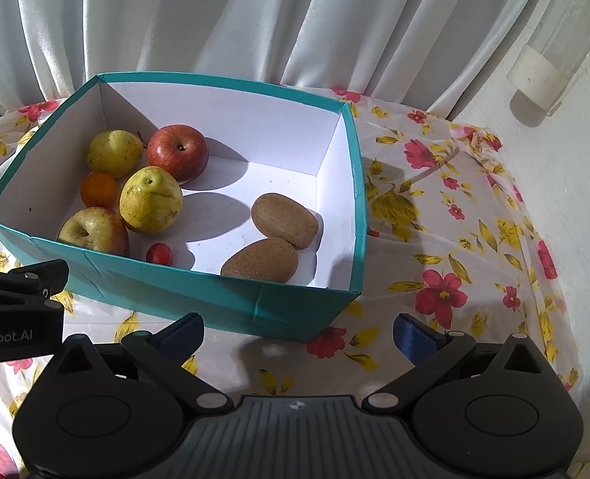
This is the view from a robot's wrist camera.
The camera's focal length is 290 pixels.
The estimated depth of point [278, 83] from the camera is 46.5 cm.
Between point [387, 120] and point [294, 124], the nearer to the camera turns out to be point [294, 124].
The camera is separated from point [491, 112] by 45.4 cm.
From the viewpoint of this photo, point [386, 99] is 51.1 cm away.
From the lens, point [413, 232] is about 33.6 cm away.
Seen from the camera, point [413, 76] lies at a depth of 46.5 cm.
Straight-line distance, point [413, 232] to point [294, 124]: 18.9 cm.
